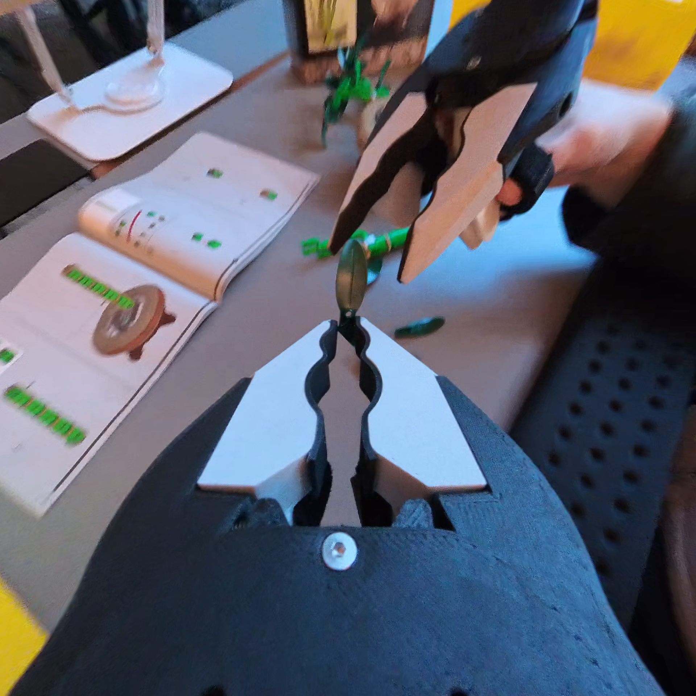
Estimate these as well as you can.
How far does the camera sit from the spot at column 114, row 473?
About 21.3 cm.

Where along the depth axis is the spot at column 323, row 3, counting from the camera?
34.5 cm or so.

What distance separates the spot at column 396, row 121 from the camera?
That's 17.3 cm.

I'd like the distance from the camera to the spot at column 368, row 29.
37.6 cm from the camera.

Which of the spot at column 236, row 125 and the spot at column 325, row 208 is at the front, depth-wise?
The spot at column 325, row 208, it seems.

